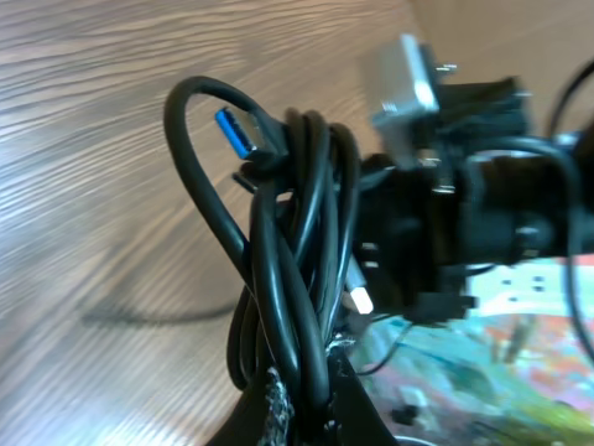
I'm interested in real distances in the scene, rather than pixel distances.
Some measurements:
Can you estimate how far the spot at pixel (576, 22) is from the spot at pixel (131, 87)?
Roughly 772 mm.

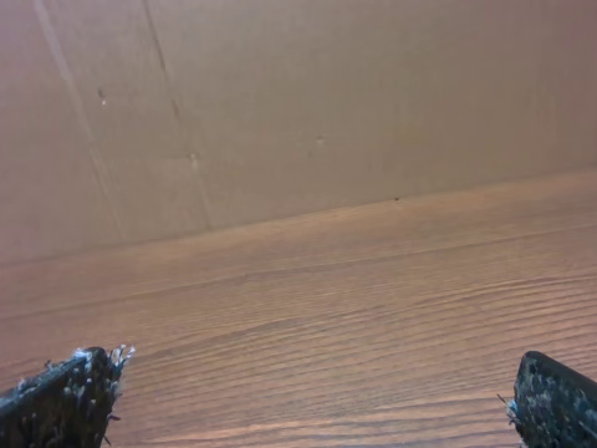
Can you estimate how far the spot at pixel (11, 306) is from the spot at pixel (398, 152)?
Roughly 576 mm.

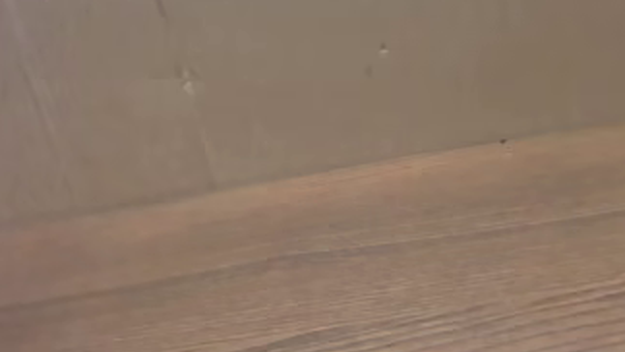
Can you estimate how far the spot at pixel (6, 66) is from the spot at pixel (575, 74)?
Roughly 548 mm.

